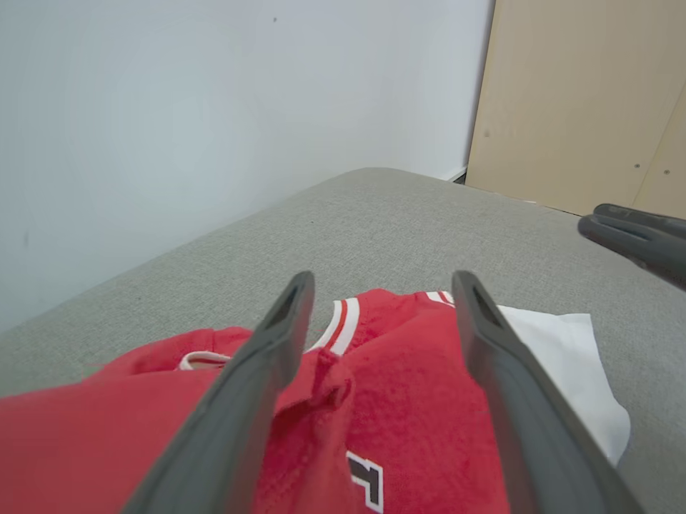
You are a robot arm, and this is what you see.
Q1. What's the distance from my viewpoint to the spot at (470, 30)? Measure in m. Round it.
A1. 1.01

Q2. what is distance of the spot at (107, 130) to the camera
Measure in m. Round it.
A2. 0.41

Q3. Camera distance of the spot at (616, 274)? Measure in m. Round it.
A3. 0.32

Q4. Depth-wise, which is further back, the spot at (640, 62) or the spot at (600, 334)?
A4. spot at (640, 62)

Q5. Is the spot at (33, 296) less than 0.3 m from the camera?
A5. No

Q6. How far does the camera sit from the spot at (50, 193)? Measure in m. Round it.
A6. 0.39

